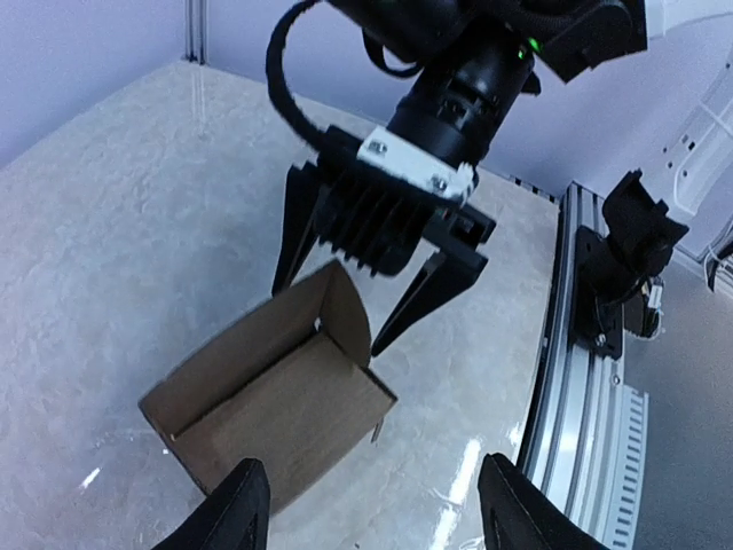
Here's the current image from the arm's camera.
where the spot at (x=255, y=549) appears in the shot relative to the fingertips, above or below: below
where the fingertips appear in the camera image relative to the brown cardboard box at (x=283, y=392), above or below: below
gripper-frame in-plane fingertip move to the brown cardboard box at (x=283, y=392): left 0.044 m, then down 0.055 m
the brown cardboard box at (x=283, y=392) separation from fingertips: 0.115 m
